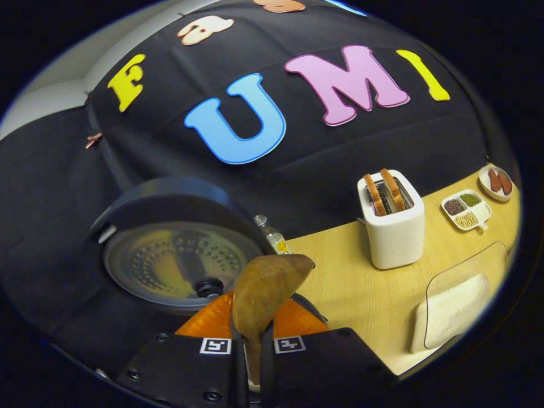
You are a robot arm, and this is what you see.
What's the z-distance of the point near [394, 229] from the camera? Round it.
0.27 m
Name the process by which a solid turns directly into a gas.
Sublimation
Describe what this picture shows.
A gripper holds a wooden utensil near a table with a white toaster, small dishes of food and a bottle, in front of a black cloth with colourful letters on it.
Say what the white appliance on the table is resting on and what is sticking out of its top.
The toaster is on a light wooden table, with slices of bread in its slots.
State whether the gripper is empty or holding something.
Holding something
